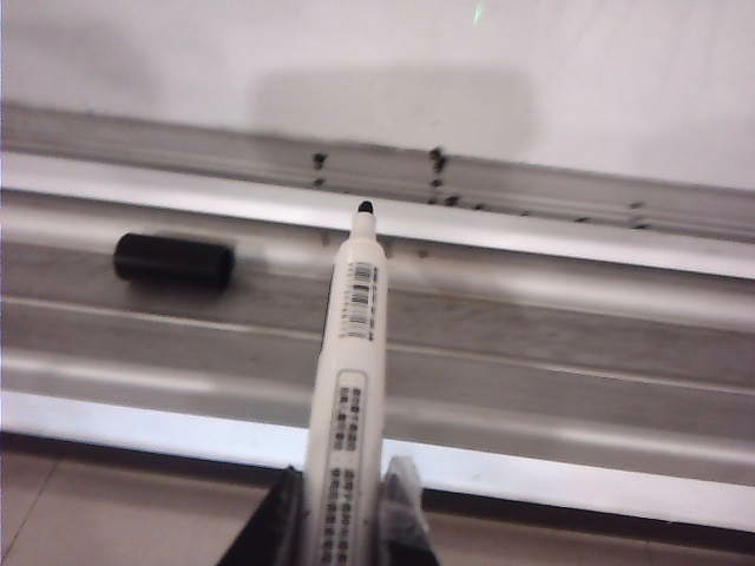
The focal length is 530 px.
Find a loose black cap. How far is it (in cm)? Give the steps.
Location: (174, 258)
Endpoints: (170, 286), (176, 238)
Size in pixels = √((176 − 170)² + (286 − 238)²) = 48 px
Real size ≈ 1.5 cm
Depth = focal length × real size ÷ size in pixels = 530 × 1.5 ÷ 48 = 16.6 cm
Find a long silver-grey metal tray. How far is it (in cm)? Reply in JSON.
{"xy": [494, 342], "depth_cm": 16.1}
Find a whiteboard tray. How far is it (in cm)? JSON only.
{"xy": [565, 355], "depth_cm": 15.9}
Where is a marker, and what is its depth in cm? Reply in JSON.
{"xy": [350, 390], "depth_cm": 10.8}
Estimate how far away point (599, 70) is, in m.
0.14
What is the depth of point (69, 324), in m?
0.15
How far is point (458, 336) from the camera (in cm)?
16.2
